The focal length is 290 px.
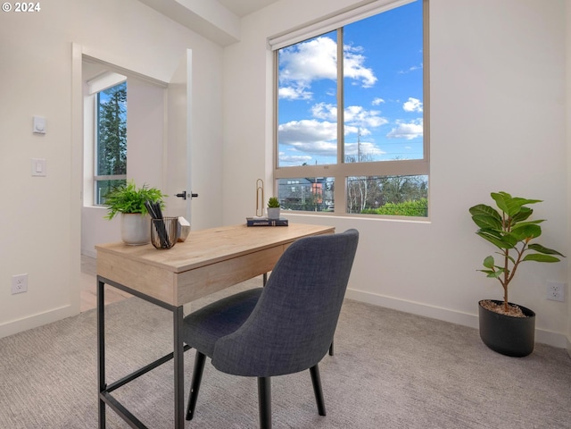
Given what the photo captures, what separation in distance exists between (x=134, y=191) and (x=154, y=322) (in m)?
1.41

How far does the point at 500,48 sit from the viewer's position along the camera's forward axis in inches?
78.8

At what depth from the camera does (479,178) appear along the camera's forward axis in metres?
2.08

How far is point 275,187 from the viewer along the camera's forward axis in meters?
3.31

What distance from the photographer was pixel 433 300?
90.1 inches

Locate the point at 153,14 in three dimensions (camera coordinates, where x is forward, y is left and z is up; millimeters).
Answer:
(2756, 1256, 1903)

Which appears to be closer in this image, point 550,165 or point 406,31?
point 550,165

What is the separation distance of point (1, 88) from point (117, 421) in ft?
7.06

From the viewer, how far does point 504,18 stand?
1.98 metres

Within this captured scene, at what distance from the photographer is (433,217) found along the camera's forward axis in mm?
2281

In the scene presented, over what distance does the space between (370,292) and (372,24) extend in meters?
2.45

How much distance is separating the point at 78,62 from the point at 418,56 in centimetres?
275

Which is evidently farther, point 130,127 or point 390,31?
point 130,127

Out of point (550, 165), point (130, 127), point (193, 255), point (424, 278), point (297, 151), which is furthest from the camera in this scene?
point (130, 127)

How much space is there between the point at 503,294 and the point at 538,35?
1.73 metres

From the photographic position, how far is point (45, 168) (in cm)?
209

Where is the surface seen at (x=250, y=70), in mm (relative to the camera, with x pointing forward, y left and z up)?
(3264, 398, 1628)

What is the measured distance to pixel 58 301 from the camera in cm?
219

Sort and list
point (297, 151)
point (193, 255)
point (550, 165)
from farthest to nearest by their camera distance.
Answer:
point (297, 151), point (550, 165), point (193, 255)

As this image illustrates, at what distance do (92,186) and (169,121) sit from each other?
2898mm

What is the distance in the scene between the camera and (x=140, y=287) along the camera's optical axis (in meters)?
0.99

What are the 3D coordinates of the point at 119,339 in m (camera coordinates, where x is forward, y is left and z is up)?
(1.90, 1.09, -0.82)

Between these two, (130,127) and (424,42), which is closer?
(424,42)
